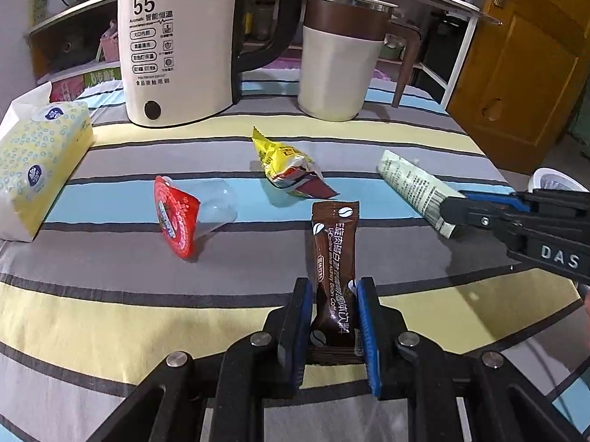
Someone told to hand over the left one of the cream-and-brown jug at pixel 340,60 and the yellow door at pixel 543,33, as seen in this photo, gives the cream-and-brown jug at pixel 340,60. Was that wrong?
no
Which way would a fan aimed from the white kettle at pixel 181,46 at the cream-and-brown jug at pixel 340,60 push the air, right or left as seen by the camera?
right
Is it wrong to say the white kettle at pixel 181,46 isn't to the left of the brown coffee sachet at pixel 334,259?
yes
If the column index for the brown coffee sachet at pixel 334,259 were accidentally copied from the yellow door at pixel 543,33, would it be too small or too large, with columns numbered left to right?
too large
